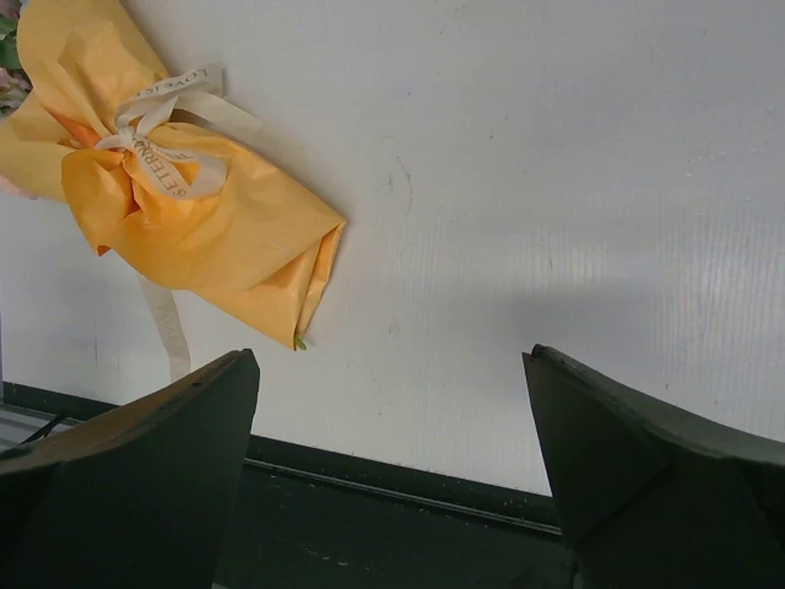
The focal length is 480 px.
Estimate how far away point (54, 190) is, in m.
0.474
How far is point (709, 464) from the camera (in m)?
0.064
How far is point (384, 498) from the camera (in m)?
0.400
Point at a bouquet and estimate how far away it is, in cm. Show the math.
Pixel: (184, 209)
Opposite edges: (117, 252), (224, 84)
Span in pixels = sqrt((224 - 117)^2 + (252 - 84)^2) = 199 px
Real span: about 18.4 cm
Depth = focal length * real span / span in pixels = 480 * 18.4 / 199 = 44.4 cm
